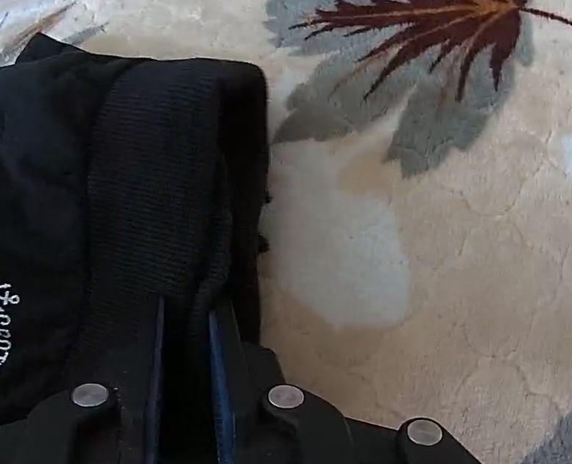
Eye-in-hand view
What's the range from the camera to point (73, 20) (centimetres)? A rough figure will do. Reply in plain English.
The distance from the camera to point (73, 20) is 24 cm.
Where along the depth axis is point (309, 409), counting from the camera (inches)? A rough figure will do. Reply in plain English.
The camera sees point (309, 409) at a depth of 3 in.
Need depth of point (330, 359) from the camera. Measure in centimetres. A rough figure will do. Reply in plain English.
The z-distance from the camera to point (330, 359) is 13 cm.
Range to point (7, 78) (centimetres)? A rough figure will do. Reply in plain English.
Point (7, 78) is at a depth of 14 cm.
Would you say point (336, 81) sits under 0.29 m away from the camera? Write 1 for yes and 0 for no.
1
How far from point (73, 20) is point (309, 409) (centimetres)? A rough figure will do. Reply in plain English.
The Euclidean distance from point (309, 409) to point (73, 20) measures 26 cm.
